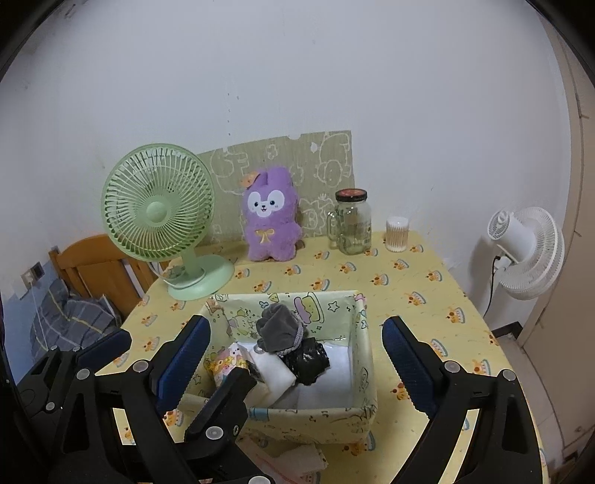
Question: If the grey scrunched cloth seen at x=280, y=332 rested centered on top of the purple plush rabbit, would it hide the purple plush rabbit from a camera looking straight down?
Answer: No

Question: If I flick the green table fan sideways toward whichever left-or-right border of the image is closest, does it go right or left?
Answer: Left

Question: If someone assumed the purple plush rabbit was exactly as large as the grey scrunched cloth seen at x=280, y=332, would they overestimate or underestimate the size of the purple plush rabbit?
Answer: Underestimate

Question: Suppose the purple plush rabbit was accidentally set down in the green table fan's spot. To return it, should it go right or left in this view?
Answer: Right

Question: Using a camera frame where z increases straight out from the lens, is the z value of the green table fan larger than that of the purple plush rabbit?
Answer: No

